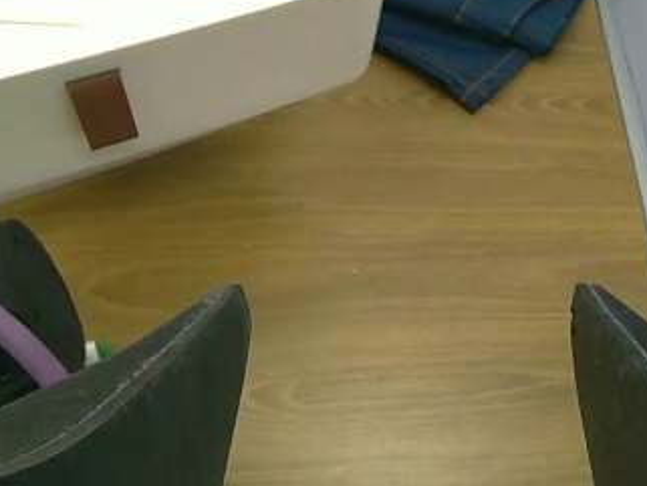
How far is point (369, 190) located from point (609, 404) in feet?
1.408

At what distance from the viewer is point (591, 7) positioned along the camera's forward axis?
0.630 meters

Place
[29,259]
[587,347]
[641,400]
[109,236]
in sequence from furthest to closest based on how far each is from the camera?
[109,236] → [29,259] → [587,347] → [641,400]

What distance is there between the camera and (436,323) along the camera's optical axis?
0.500 metres

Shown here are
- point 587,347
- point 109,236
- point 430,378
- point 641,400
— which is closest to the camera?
point 641,400

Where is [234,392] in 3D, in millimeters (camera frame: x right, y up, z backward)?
(-15, -26, -144)

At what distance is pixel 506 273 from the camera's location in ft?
1.698

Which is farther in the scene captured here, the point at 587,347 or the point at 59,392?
the point at 587,347

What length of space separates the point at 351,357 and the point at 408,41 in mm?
245

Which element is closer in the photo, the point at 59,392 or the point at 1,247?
the point at 59,392

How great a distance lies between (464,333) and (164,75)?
26.1cm

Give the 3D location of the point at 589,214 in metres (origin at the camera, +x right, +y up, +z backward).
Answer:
(0.188, 0.020, -0.541)

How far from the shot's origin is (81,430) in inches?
3.49

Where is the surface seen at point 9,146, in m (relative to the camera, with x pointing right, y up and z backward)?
(-0.123, 0.039, -0.331)

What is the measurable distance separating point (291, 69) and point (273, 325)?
186 millimetres

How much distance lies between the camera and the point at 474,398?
48.0 cm

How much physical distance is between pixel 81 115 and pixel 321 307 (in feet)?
0.725

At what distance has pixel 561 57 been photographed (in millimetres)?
602

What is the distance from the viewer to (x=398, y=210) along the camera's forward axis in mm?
534

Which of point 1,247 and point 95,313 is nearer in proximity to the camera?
point 1,247

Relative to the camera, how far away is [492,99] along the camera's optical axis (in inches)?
22.80

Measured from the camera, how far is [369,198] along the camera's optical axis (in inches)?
21.14

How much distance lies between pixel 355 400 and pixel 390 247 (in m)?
0.104
